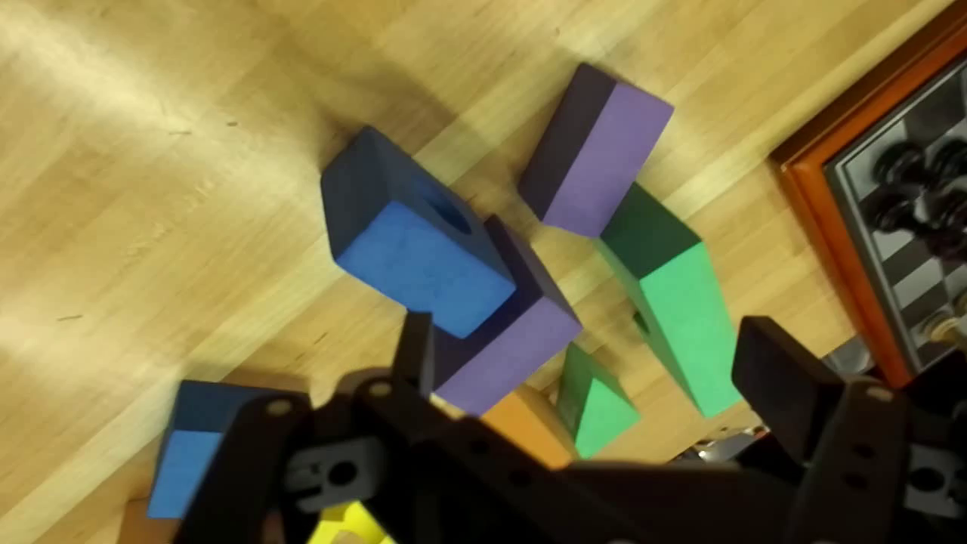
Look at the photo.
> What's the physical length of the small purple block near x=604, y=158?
3.0 inches
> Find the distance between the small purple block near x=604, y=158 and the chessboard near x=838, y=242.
9.4 inches
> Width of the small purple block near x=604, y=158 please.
2.1 inches
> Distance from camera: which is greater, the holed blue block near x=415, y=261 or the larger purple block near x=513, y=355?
The larger purple block
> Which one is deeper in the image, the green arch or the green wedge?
The green wedge
